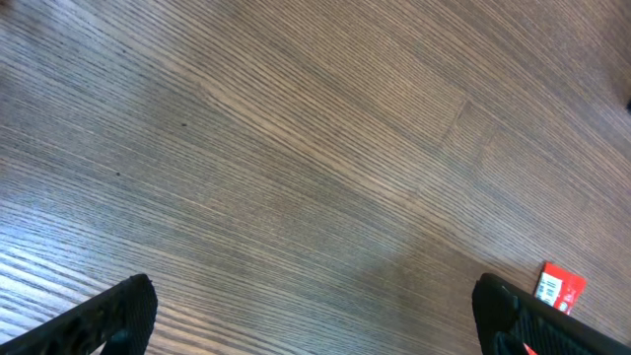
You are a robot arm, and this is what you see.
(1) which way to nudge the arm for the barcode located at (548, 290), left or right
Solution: right
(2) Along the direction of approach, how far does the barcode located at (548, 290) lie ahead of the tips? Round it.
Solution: approximately 0.15 meters
